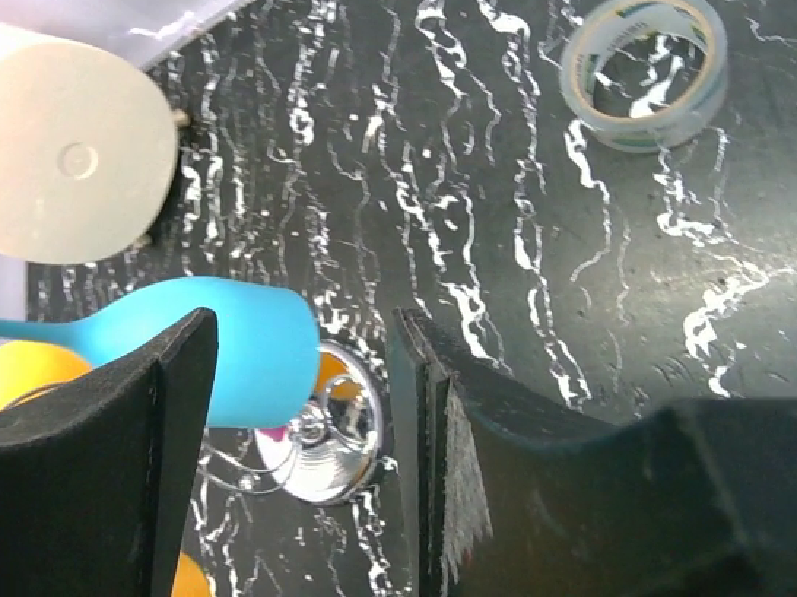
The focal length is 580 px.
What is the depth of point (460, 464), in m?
0.076
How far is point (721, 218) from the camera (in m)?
0.359
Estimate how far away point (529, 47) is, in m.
0.448
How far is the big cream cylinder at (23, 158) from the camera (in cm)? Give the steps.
Physical span ≈ 20.9 cm
Endpoints: (0, 252), (54, 37)
Span in pixels = √((54 - 0)² + (252 - 37)²) = 222 px
Depth = focal length · physical span / span in pixels = 580 · 20.9 / 222 = 54.6 cm
